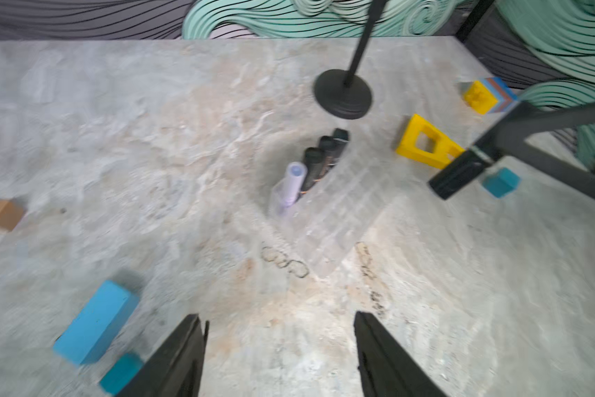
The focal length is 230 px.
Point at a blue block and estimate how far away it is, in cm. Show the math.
Pixel: (83, 343)
Endpoints: (80, 311), (113, 338)
Size in pixels = sqrt((113 - 80)**2 + (338 - 311)**2) = 43 px
True size ~ 3.6 cm
Distance = focal length * true size / size in pixels = 230 * 3.6 / 43 = 19.3 cm
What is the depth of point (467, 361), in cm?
25.8
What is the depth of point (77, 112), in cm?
33.1
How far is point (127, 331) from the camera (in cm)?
22.4
